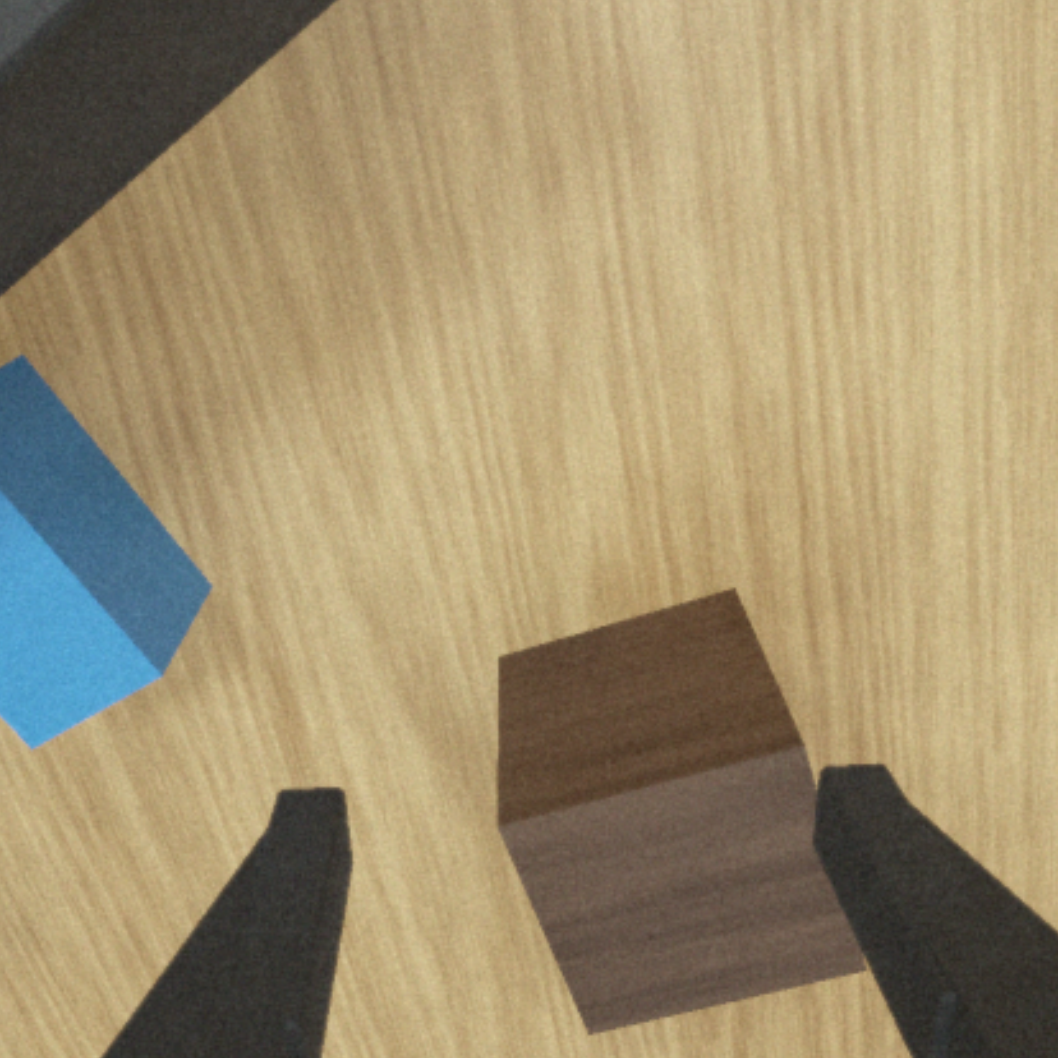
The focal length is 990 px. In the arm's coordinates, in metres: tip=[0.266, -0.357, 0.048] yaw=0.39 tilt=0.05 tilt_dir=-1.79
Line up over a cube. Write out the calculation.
Cube: pixel (665, 816)
Spot straight below the gripper: (557, 581)
Gap right in the image ≈ 0.014 m
Gap up in the image ≈ -0.016 m
Image right, in the arm's axes = (cos(yaw), sin(yaw)) = (cos(0.39), sin(0.39)) = (0.925, 0.380)
Image up, in the arm's axes = (-sin(yaw), cos(yaw)) = (-0.380, 0.925)
Move = gap right · image right + gap up · image up = 0.014 · (0.925, 0.380) + (-0.016) · (-0.380, 0.925) = (0.019, -0.009) m
New position = tip + move = (0.266, -0.357) + (0.019, -0.009) = (0.285, -0.366) m
Distance to move = √(0.019² + (-0.009)²) = 0.021 m
Already lined up (within 0.02 m)? 0.021 ≥ 0.02, so no
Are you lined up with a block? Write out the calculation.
Block: pixel (16, 553)
Spot straight below the gripper: (557, 581)
Gap right in the image ≈ -0.084 m
Gap up in the image ≈ 0.024 m
Image right, in the arm's axes = (cos(yaw), sin(yaw)) = (cos(0.39), sin(0.39)) = (0.925, 0.380)
Image up, in the arm's axes = (-sin(yaw), cos(yaw)) = (-0.380, 0.925)
Move = gap right · image right + gap up · image up = -0.084 · (0.925, 0.380) + 0.024 · (-0.380, 0.925) = (-0.087, -0.010) m
New position = tip + move = (0.266, -0.357) + (-0.087, -0.010) = (0.179, -0.367) m
Distance to move = √((-0.087)² + (-0.010)²) = 0.088 m
Lined up (within 0.02 m)? 0.088 ≥ 0.02, so no
